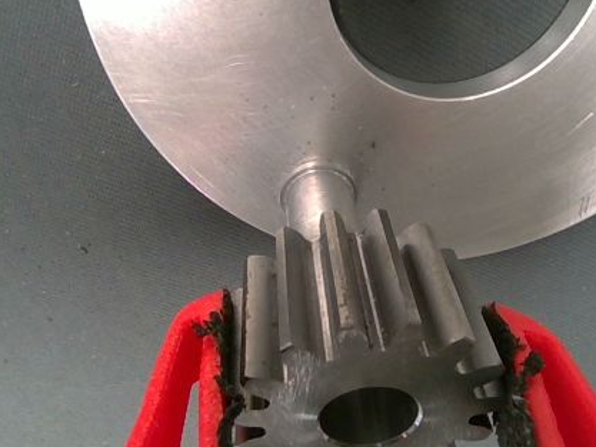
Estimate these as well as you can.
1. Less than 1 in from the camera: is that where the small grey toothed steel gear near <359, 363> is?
No
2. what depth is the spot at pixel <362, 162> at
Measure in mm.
Approx. 112 mm
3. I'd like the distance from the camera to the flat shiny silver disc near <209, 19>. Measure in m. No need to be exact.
Approx. 0.09 m
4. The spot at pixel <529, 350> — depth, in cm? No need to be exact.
Approx. 8 cm
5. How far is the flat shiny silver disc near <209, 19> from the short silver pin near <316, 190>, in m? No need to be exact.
Approx. 0.04 m
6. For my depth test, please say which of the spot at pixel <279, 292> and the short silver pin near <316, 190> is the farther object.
The short silver pin near <316, 190>
